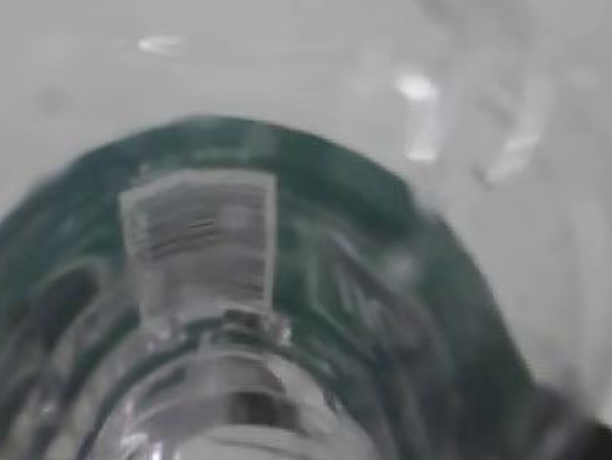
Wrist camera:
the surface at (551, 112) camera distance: 47 centimeters.
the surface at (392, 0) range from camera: 49 centimeters.
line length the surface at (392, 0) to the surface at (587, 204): 16 centimeters.
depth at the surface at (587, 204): 46 centimeters.
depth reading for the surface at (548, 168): 46 centimeters.
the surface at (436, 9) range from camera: 49 centimeters.
